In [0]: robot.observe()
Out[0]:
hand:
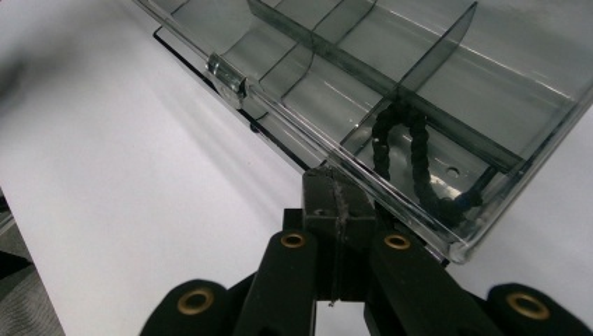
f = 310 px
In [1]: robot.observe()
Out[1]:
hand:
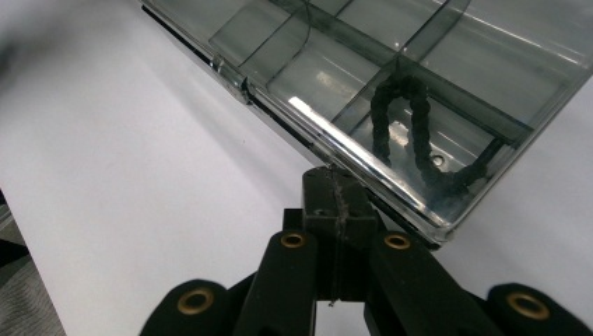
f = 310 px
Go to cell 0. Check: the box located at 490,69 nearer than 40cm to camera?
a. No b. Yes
b.
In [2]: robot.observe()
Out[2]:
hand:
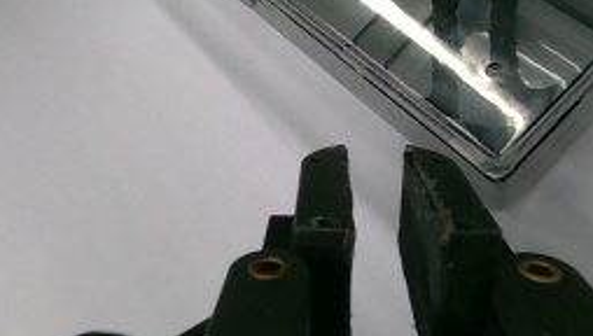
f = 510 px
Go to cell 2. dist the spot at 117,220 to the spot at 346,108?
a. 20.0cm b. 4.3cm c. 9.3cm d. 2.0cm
c.
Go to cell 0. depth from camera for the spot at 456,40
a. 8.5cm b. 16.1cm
b.
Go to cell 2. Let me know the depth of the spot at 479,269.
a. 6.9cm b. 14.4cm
a.
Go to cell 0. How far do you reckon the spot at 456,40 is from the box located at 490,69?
2.4cm
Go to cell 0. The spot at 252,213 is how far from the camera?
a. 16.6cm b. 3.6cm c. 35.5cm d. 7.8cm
a.
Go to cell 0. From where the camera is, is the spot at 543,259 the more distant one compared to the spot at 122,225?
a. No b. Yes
a.
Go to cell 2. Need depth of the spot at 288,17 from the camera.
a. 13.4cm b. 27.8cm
a.
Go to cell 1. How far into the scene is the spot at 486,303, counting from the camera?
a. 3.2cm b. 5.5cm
b.
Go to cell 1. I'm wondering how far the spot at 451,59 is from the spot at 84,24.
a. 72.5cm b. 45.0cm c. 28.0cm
c.
